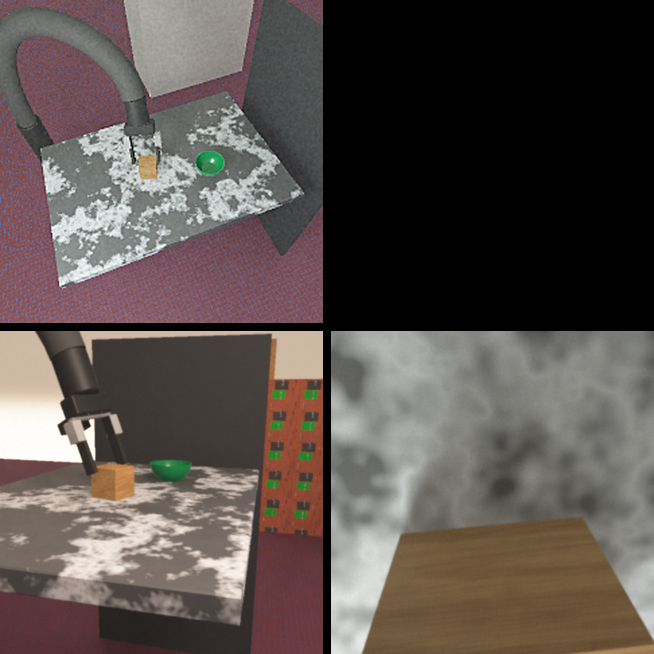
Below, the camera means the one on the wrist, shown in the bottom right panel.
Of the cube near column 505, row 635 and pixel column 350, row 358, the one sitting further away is pixel column 350, row 358.
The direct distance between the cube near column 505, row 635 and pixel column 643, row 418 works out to 7.2 cm.
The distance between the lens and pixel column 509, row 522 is 12.5 cm.
